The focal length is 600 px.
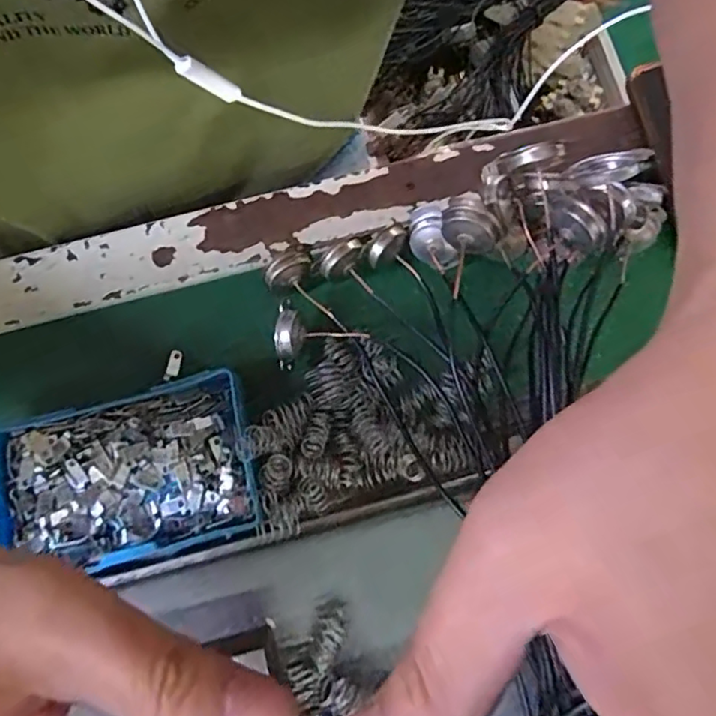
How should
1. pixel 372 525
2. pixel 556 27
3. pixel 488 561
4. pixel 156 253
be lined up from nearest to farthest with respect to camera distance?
pixel 488 561 < pixel 372 525 < pixel 156 253 < pixel 556 27

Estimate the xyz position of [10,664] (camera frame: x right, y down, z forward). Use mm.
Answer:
(-74, 63, 136)

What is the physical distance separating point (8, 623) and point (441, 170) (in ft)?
0.884

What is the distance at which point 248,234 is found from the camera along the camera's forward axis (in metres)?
0.313

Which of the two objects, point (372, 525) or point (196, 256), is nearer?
point (372, 525)

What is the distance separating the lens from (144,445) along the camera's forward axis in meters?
0.295

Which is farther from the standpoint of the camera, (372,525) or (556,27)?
(556,27)

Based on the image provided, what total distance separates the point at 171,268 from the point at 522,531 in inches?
9.61

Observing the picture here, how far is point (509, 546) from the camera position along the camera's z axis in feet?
0.402

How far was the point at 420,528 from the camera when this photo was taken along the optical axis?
0.270 metres

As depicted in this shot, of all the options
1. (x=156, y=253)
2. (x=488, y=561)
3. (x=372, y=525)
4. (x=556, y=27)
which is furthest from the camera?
(x=556, y=27)

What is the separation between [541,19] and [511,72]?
0.068 m

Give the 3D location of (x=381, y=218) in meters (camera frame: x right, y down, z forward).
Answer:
(0.012, -0.077, 0.314)

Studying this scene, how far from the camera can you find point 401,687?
0.131 meters

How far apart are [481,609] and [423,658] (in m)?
0.016

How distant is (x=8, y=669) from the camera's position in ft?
0.447

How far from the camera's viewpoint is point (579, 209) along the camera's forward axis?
0.246 meters

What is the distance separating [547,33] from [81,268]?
26.93 inches

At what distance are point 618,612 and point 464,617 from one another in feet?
0.099

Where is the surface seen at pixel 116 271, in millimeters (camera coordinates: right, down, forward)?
(-129, -48, 310)

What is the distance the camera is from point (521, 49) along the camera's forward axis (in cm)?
68.2

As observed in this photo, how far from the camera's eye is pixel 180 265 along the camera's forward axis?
31.1cm

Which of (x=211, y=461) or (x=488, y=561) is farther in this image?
(x=211, y=461)
